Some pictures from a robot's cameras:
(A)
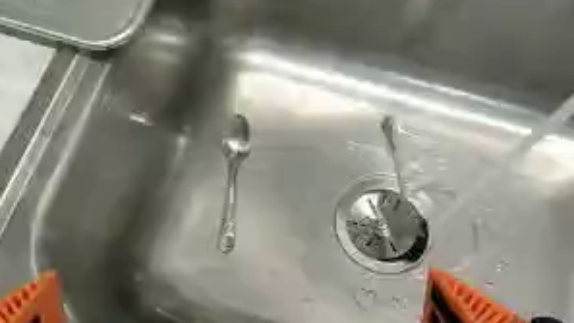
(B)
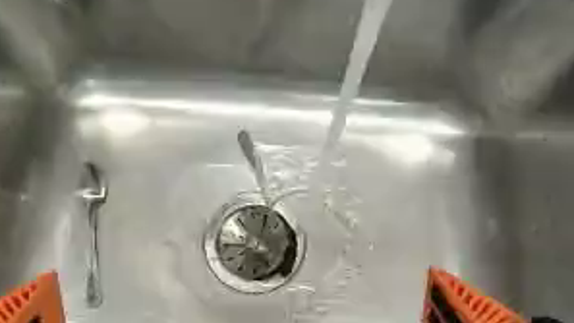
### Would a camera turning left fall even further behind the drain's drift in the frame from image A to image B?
no

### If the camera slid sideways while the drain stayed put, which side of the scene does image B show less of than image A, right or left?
left

